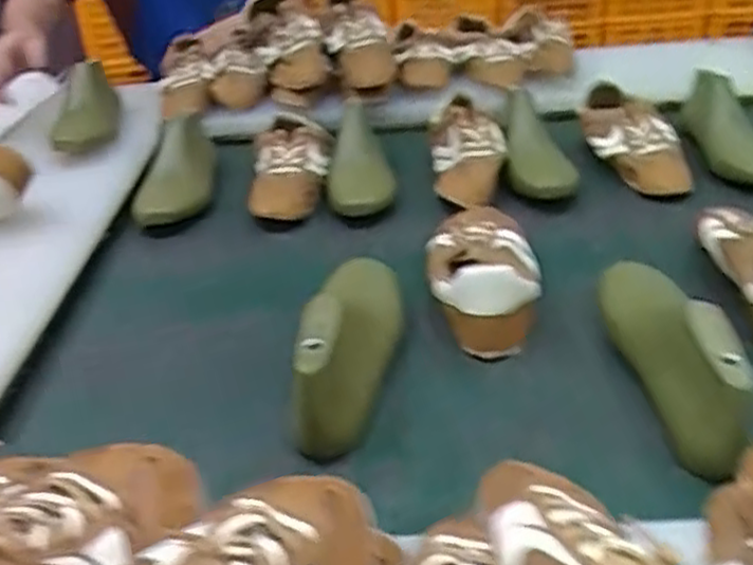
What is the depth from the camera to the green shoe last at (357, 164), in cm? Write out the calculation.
Edges: (344, 100), (390, 205)
True size across the view ≈ 15.2 cm
Apparent size = √((390 − 344)² + (205 − 100)²) = 115 px
Focal length ≈ 790 px
Depth = focal length × true size / apparent size = 790 × 15.2 / 115 = 104.4 cm
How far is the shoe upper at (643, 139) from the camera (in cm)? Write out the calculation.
Edges: (588, 93), (691, 191)
True size across the view ≈ 19.0 cm
Apparent size = √((691 − 588)² + (191 − 93)²) = 142 px
Depth = focal length × true size / apparent size = 790 × 19.0 / 142 = 105.7 cm
